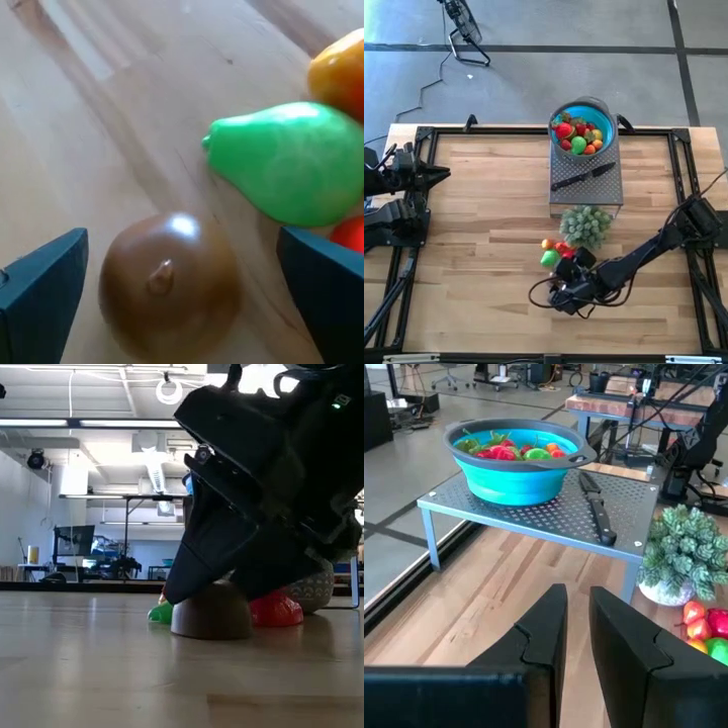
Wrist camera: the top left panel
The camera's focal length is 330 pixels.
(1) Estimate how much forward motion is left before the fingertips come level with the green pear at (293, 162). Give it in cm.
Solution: about 1.0 centimeters
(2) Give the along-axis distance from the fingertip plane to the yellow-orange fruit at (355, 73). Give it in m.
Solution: about 0.027 meters
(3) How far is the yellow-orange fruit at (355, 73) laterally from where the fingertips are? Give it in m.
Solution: right: 0.060 meters
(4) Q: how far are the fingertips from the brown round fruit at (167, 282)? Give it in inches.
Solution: about 0.9 inches
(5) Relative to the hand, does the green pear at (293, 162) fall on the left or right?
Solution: right
